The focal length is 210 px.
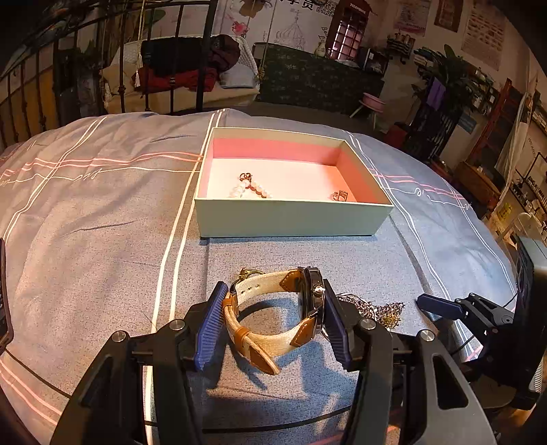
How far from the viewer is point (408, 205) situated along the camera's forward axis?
305mm

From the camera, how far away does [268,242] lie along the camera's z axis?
20.1 centimetres

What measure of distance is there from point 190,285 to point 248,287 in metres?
0.066

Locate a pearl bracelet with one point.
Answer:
(253,186)

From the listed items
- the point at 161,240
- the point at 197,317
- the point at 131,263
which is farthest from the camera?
the point at 161,240

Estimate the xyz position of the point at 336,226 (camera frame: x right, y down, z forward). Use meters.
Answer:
(0.064, -0.004, 0.209)

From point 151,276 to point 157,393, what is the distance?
5.45 inches

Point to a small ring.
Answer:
(339,195)

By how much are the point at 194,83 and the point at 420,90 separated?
2.326 meters

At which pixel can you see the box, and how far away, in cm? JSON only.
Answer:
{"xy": [294, 219], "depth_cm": 19.1}

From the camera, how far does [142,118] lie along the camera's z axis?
0.353 meters

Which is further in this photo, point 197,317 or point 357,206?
point 357,206

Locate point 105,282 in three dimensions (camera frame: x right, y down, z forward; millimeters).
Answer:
(-147, 45, 136)

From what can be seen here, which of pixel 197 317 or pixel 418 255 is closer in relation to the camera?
pixel 197 317

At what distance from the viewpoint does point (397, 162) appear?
41.3 cm

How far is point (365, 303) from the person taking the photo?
6.70 inches

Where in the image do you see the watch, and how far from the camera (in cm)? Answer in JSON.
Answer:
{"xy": [277, 308], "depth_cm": 15.6}

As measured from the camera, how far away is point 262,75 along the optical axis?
118.7 cm

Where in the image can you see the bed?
(85, 240)

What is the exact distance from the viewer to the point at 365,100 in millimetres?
2202

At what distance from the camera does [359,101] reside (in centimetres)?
226.6

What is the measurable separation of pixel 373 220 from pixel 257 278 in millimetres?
151
